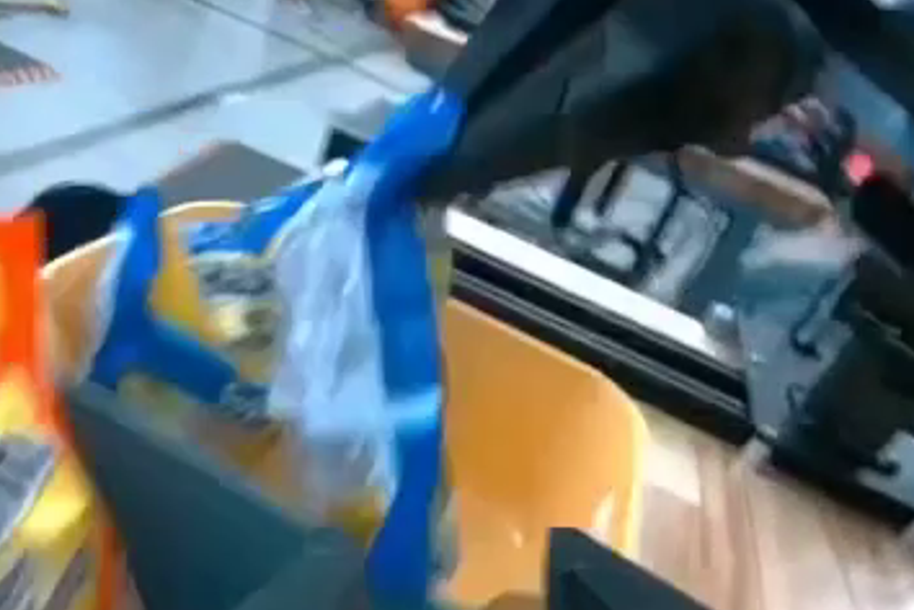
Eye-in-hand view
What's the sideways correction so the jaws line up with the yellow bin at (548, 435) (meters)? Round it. 0.05 meters right
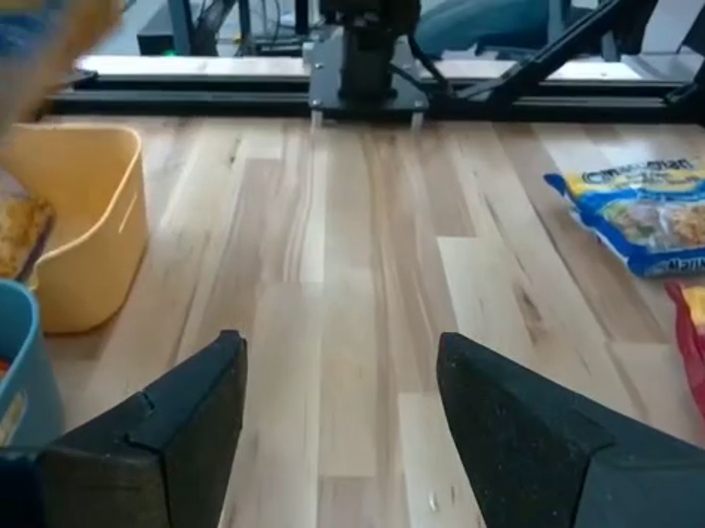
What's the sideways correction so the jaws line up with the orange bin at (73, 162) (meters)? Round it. 0.18 meters left
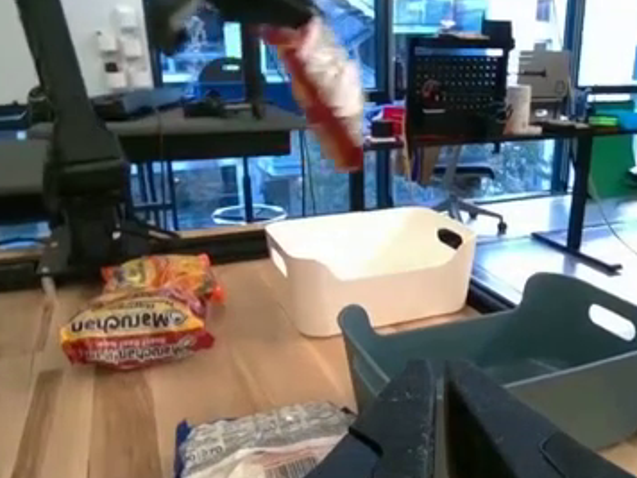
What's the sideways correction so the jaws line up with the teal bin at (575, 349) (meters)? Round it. 0.14 meters right
